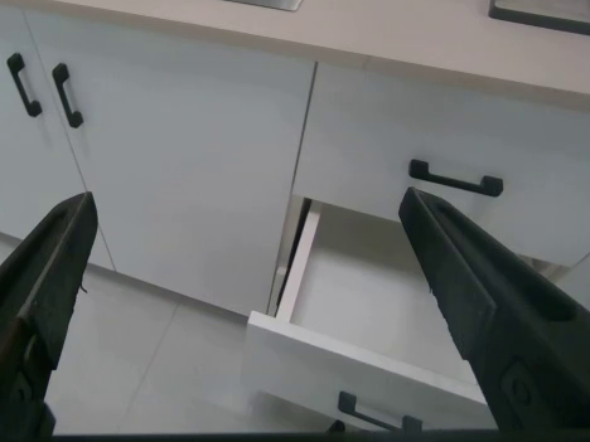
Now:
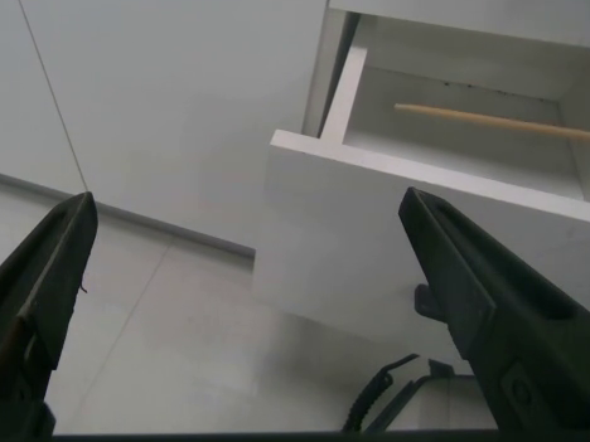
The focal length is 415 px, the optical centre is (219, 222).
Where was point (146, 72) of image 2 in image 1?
[167, 212]
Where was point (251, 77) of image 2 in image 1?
[242, 226]
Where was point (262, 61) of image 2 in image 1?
[250, 219]
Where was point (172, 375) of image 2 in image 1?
[181, 415]
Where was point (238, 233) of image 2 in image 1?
[233, 307]
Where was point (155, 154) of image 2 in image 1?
[171, 255]
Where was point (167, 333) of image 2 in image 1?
[177, 380]
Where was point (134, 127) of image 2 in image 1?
[155, 239]
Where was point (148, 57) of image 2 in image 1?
[169, 205]
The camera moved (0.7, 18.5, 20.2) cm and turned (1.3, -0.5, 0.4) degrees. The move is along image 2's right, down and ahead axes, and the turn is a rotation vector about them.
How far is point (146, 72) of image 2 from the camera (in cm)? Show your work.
In image 1: (167, 212)
Lens distortion: small
Corrected for the turn = (167, 212) rotated by (-1.3, 0.5, -0.4) degrees = (171, 222)
Disparity in y = 222 - 72 = 150 px
Pixels from centre = 222 - 222 = 0 px
Depth = (focal length × move down - pixels from centre × move ahead) / disparity = (415 × 18.5 - 0 × 20.2) / 150 = (7677.5 - 0) / 150 = 7677.5 / 150 = 51.2 cm
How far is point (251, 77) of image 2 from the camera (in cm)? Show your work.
In image 1: (242, 226)
Lens distortion: small
Corrected for the turn = (242, 226) rotated by (-1.3, 0.5, -0.4) degrees = (246, 235)
Disparity in y = 235 - 77 = 158 px
Pixels from centre = 235 - 222 = 13 px
Depth = (focal length × move down - pixels from centre × move ahead) / disparity = (415 × 18.5 - 13 × 20.2) / 158 = (7677.5 - 262.6) / 158 = 7414.9 / 158 = 46.9 cm
